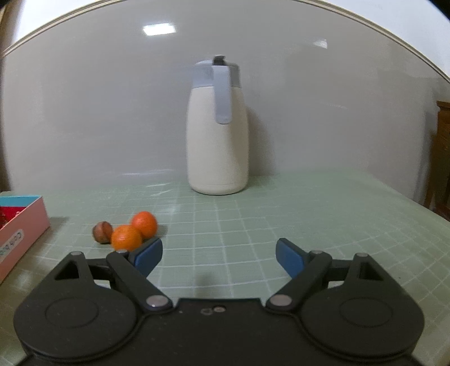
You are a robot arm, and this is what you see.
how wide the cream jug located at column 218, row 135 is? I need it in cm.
12.3 cm

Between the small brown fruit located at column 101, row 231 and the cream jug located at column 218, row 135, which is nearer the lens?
the small brown fruit

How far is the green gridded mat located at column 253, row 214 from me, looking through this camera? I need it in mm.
340 mm

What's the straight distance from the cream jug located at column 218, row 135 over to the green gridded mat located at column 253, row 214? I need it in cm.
15.2 cm

